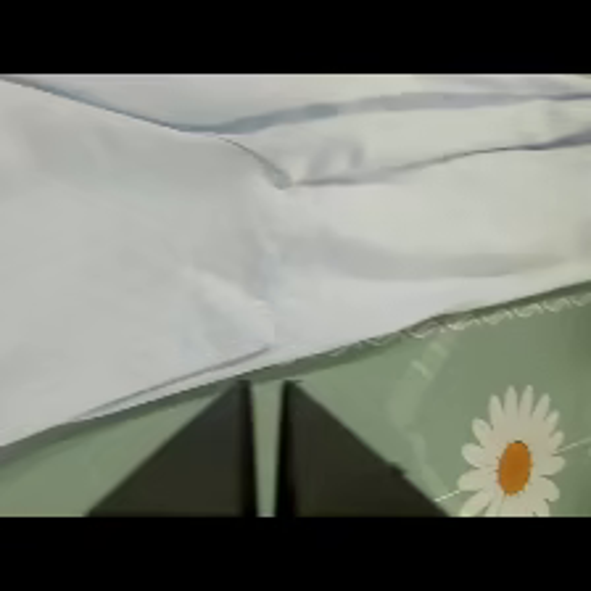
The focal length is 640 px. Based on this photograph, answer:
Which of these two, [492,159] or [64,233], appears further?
[492,159]

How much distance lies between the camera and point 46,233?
279 millimetres

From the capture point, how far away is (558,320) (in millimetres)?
485

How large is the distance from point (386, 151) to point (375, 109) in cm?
2.6

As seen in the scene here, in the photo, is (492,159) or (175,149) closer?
(175,149)

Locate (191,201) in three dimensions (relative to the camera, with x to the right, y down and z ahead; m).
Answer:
(-0.042, -0.052, 0.317)

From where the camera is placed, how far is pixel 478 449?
43.9cm

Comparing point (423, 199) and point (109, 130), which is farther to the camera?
point (423, 199)

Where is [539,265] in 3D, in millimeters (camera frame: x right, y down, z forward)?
(196, -30, 471)

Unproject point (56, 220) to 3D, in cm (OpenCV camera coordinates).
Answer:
(-9.7, -3.8, 28.1)

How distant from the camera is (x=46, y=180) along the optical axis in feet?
0.914

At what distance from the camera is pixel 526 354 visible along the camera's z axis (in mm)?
466

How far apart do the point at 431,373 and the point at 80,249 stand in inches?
9.34

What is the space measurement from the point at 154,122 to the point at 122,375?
12.3cm

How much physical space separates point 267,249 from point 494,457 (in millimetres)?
237

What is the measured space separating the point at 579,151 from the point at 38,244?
1.356ft

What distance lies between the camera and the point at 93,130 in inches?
11.38

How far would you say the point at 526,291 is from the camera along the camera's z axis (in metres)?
0.464

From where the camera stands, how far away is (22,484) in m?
0.275

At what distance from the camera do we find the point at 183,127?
31.3 cm

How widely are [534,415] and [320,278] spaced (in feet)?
0.733
